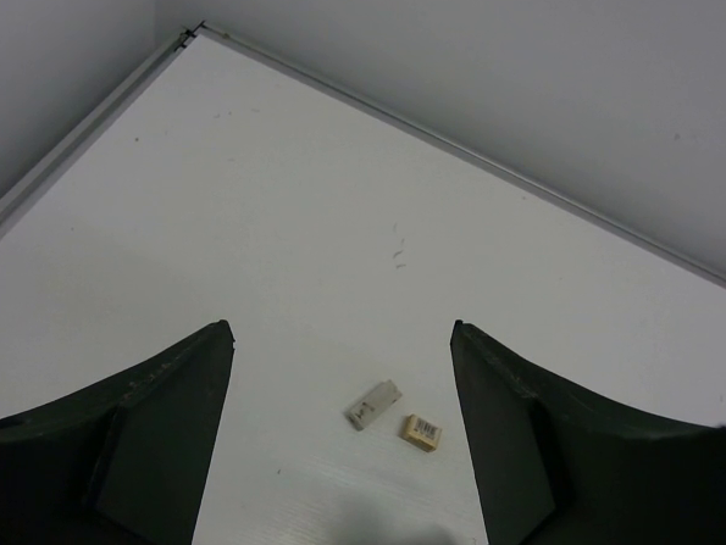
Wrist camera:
Operator: Find the real distance, not the image one, between pixel (x=86, y=104) and pixel (x=585, y=263).
Robot: About 71.3 cm
Operator: Give the depth of pixel (x=86, y=104) relative to the camera.
Robot: About 63.7 cm
Operator: I want to know how far pixel (x=631, y=501) is from the camera.
Robot: About 5.5 cm
Operator: From the camera's point of view, is pixel (x=585, y=263) or pixel (x=31, y=318) farther away?
Robot: Pixel (x=585, y=263)
Operator: What distance is pixel (x=402, y=321) from the camera at?
Robot: About 51.2 cm
Operator: What is the Euclidean distance between pixel (x=402, y=321) and pixel (x=231, y=187)?
Robot: About 24.0 cm
